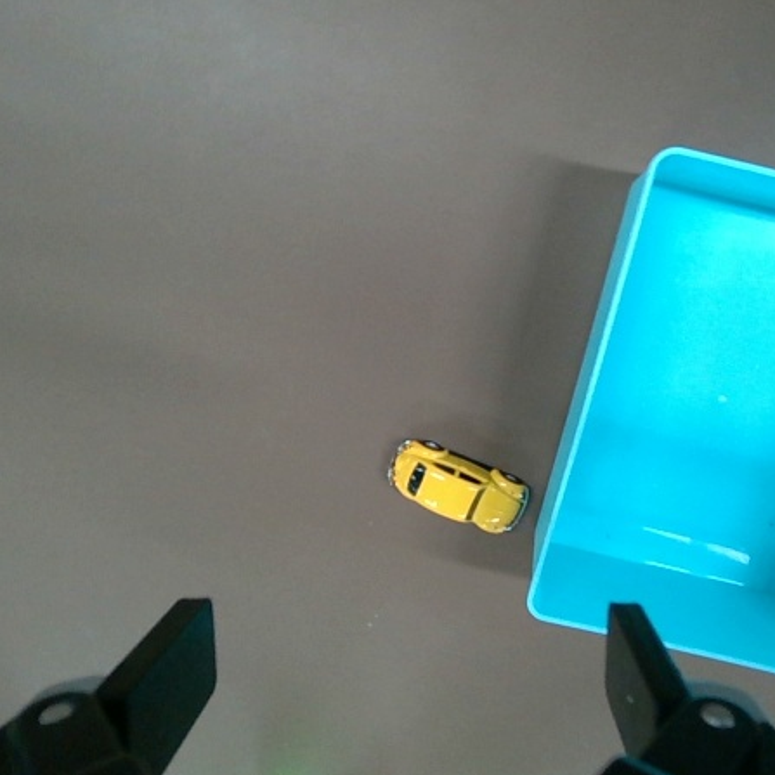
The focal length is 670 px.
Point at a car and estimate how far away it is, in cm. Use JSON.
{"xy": [458, 488], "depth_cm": 51.8}
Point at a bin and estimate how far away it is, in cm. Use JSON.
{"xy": [588, 397], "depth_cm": 42.3}
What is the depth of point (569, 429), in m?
0.481
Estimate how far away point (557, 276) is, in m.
0.508
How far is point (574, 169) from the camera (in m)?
0.490
